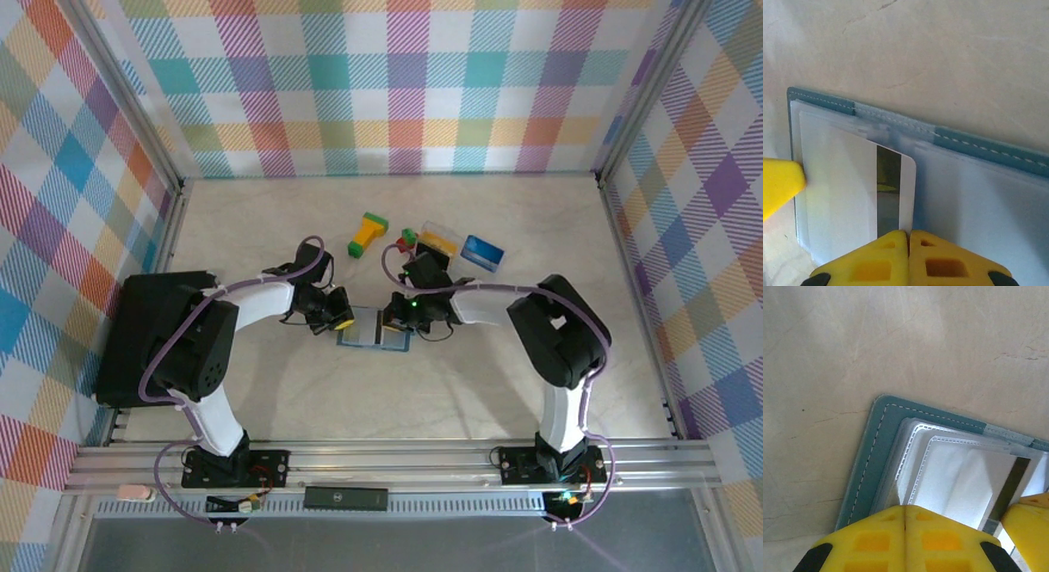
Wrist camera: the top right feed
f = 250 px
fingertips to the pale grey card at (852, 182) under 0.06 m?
Yep
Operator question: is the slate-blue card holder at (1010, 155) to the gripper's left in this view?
Nope
